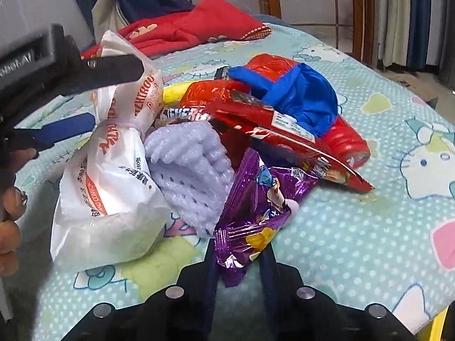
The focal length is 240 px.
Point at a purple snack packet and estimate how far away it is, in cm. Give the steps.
Position in the image: (266, 195)
Endpoints: (229, 286), (281, 167)
Size in the image = √((281 - 229)² + (286 - 167)²) = 130 px
Real size ≈ 6.9 cm
Distance = focal length × real size / size in the image = 240 × 6.9 / 130 = 12.7 cm
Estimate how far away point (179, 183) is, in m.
0.124
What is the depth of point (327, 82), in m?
0.137
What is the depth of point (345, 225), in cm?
12.3
